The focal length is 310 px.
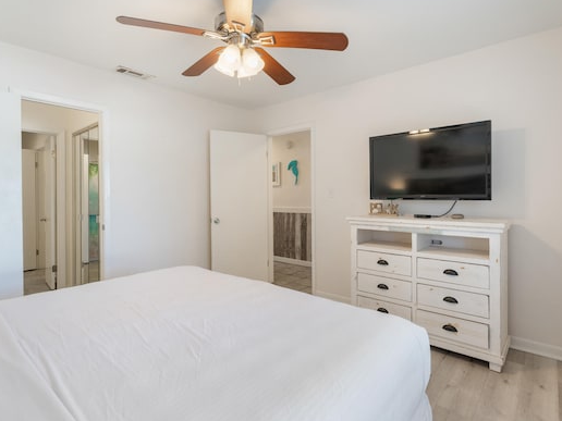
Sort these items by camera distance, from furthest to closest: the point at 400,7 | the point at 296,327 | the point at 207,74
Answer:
the point at 207,74 > the point at 400,7 > the point at 296,327

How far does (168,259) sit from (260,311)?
219cm

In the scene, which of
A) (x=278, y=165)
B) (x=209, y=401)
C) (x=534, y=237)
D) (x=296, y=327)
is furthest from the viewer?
(x=278, y=165)

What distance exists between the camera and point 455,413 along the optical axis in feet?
5.51

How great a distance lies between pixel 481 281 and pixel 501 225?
0.40 m

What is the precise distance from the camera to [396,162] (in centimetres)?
269

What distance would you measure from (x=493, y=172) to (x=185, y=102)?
10.1ft

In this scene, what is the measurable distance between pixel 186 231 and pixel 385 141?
7.57 feet

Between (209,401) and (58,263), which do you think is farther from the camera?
(58,263)

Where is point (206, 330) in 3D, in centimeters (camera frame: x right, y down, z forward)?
(-30, 48, 126)

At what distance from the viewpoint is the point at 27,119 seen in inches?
137

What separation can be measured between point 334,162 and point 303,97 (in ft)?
2.96

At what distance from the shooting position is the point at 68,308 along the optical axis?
151 centimetres

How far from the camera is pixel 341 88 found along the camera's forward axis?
326 centimetres

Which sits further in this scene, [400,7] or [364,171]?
[364,171]

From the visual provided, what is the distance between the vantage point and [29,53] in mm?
2460

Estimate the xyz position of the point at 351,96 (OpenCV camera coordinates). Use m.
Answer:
(0.74, -1.21, 3.19)

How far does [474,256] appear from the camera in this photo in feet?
7.13

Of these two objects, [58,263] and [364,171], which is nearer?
[364,171]

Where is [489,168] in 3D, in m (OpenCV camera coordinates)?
(1.54, -0.31, 2.21)

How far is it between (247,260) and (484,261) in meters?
2.58

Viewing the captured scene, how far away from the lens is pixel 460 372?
2.06m

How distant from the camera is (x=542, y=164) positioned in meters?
2.18
